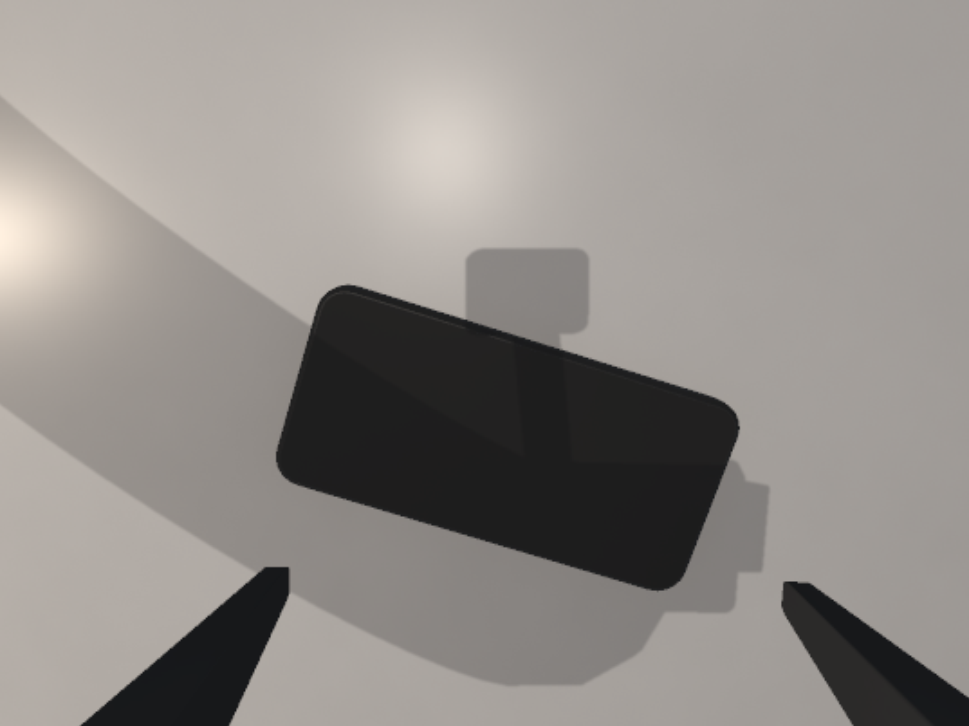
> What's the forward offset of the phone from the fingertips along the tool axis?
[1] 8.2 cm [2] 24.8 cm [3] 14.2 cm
1
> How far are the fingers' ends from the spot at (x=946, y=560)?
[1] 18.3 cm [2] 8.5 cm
1
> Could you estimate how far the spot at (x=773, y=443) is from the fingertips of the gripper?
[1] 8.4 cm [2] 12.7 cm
2
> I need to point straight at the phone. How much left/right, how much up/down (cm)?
left 0.5 cm, up 0.4 cm
